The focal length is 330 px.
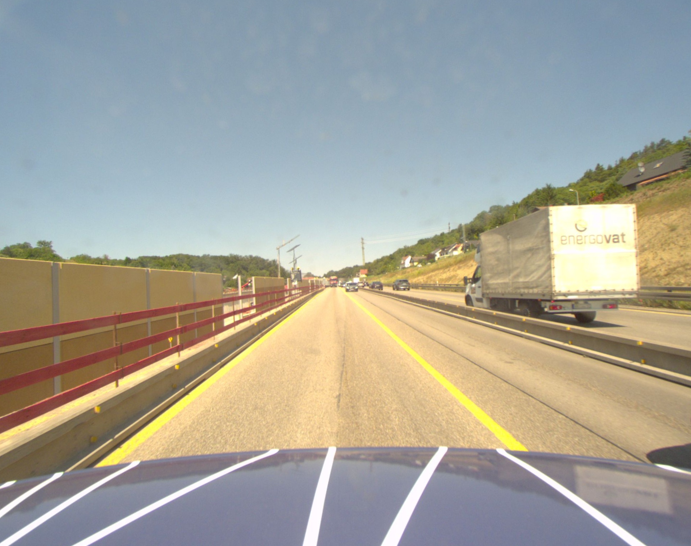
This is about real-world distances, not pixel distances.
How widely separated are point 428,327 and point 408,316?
11.4 ft

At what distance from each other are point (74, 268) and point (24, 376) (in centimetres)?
365

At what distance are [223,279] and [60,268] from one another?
1473 cm

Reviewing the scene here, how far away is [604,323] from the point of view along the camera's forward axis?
3010 millimetres

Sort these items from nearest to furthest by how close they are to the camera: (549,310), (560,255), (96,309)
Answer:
(560,255), (549,310), (96,309)

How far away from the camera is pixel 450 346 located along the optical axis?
8.08m

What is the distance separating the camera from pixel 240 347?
7.61 metres

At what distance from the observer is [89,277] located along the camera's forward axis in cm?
1118

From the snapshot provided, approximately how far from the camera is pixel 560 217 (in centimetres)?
855

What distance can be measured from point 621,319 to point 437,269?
65081 mm

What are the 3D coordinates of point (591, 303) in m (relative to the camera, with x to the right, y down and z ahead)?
(5.87, 0.74, 8.07)

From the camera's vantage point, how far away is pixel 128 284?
43.8 ft

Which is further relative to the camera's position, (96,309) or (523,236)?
(96,309)

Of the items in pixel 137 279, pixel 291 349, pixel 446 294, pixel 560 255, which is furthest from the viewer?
pixel 446 294

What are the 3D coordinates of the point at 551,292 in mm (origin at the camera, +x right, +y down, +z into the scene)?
(5451, 525, 8916)

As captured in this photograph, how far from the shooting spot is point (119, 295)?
1277 centimetres

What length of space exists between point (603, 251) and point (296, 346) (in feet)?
25.6

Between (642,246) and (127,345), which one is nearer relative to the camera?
(642,246)

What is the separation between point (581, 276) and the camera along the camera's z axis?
26.4 feet

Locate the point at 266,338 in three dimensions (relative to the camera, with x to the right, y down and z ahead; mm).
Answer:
(-2441, 1991, 9810)

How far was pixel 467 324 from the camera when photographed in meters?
11.5

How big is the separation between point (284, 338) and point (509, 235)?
794cm

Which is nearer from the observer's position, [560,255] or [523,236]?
[560,255]
